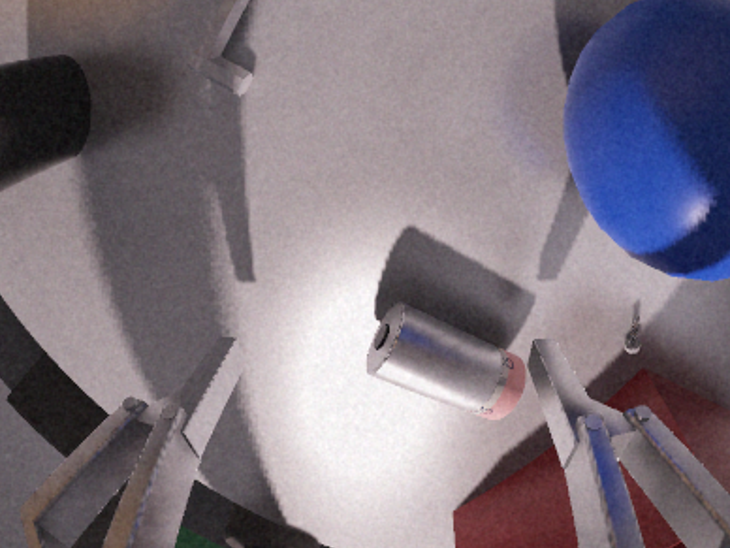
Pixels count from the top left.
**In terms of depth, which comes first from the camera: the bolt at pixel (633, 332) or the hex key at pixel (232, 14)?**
hex key

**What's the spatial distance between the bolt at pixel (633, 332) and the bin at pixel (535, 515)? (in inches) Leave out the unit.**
4.4

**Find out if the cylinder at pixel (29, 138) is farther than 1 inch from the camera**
Yes.

